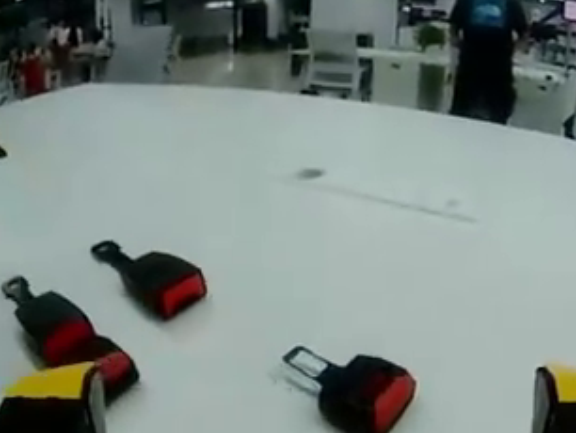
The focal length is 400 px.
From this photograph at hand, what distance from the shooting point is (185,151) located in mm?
719

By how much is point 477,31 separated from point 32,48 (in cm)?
563.6

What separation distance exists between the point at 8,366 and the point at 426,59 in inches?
135.23

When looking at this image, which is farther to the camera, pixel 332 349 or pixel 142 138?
pixel 142 138

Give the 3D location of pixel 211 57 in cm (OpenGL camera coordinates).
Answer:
(-119.7, 244.6, -573.2)

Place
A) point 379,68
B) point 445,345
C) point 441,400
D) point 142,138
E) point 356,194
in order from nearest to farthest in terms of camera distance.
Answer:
point 441,400 → point 445,345 → point 356,194 → point 142,138 → point 379,68

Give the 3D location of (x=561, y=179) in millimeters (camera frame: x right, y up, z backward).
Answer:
(482, 60, -580)

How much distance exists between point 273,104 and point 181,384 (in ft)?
3.106

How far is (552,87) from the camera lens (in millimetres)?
2656

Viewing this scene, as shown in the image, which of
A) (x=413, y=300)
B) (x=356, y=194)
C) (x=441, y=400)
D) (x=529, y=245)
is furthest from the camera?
(x=356, y=194)

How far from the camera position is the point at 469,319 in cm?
30.5

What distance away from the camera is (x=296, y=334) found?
303mm

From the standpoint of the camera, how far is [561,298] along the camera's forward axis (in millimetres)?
313

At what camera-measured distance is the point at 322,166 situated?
24.92 inches

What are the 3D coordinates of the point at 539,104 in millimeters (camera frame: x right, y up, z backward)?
(2097, 920, -2752)

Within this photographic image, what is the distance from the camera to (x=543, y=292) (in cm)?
32.4

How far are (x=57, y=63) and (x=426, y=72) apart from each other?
4.405 m

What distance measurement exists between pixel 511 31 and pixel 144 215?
102.09 inches

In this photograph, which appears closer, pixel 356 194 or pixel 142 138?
pixel 356 194

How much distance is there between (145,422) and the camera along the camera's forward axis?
8.77 inches

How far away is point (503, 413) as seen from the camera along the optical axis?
0.707ft

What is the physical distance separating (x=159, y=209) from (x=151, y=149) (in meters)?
0.285

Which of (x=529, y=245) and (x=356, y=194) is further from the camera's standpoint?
(x=356, y=194)
